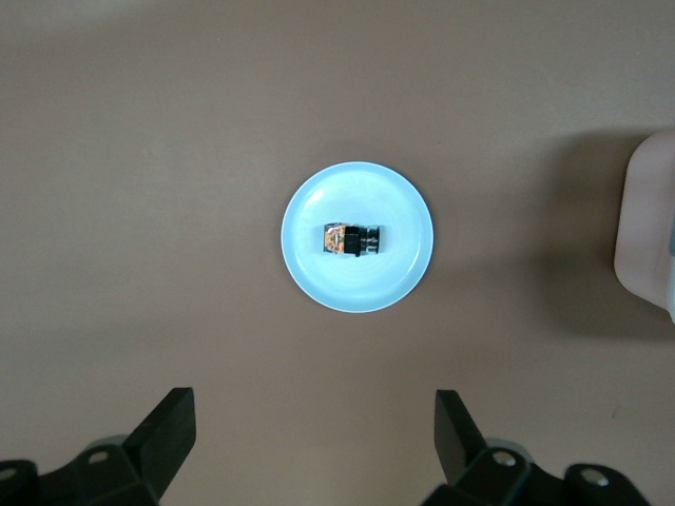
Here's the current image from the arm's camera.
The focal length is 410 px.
Prompt: Find the distance between the surface at <334, 298> and the camera. Measure in centimeters.
Response: 52.4 centimetres

Prompt: For this image, determine the depth of the surface at <104, 266>. Measure in centimeters.
Response: 54.7 centimetres

Prompt: Quick one: depth of the surface at <591, 148>? Measure in centimeters.
Response: 48.2 centimetres

Prompt: Tell me the distance from the camera to the surface at <520, 358>. Measure in centimeters.
Response: 53.0 centimetres

Prompt: Checking: how far is the surface at <389, 271> from my camera right now? Measure in centimeters.
Response: 51.7 centimetres

Prompt: Estimate the camera's range to the surface at <535, 455>. Measure in centimeters.
Response: 55.1 centimetres

